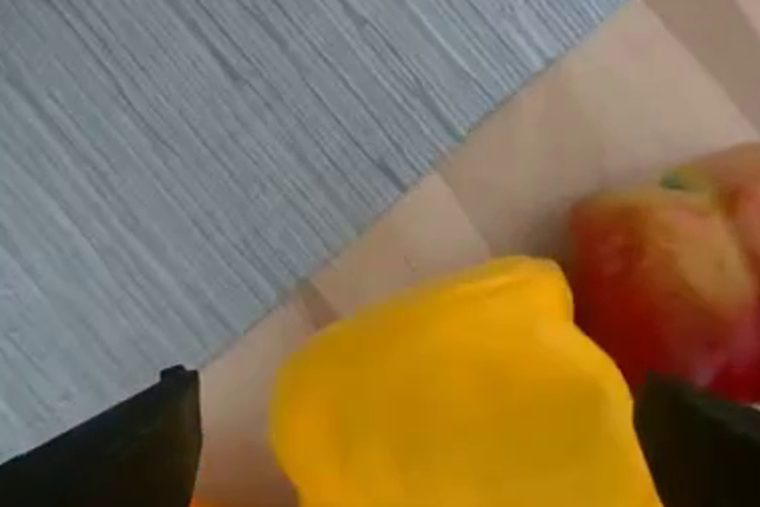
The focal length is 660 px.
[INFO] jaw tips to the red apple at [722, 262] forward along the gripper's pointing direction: 0.038 m
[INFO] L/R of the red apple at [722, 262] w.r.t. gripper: Right
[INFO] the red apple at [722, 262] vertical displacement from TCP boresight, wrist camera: Up 0.010 m
